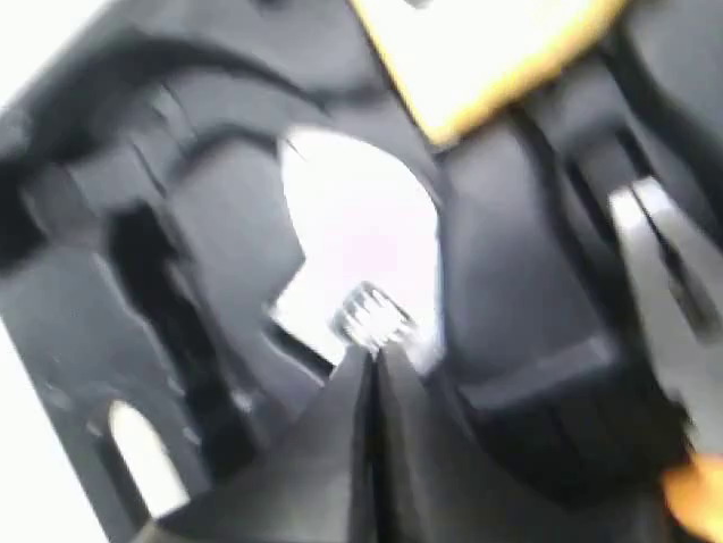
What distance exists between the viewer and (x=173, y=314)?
17.7cm

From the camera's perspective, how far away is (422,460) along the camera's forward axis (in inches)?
2.95

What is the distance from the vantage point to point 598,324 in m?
0.122

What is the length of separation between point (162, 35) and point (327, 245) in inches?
2.74

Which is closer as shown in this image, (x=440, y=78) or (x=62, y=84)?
(x=440, y=78)

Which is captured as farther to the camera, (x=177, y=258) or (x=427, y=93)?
(x=177, y=258)

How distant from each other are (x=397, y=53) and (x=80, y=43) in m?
0.094

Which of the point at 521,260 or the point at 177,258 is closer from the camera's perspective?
the point at 521,260

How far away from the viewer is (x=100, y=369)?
0.175 metres

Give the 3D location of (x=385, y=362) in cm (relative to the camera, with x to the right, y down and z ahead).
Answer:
(0.5, 1.7, 10.7)

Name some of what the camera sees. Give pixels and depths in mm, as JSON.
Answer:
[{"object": "pliers", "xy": [662, 255], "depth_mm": 119}]

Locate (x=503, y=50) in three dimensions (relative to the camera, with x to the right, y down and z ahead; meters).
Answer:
(0.028, -0.044, 0.111)

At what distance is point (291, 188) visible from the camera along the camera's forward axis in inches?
5.78

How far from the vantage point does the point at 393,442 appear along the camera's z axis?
0.270 feet

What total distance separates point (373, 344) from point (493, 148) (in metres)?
0.056

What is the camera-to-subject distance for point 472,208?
128 millimetres

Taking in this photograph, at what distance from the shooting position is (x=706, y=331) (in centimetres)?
11.7
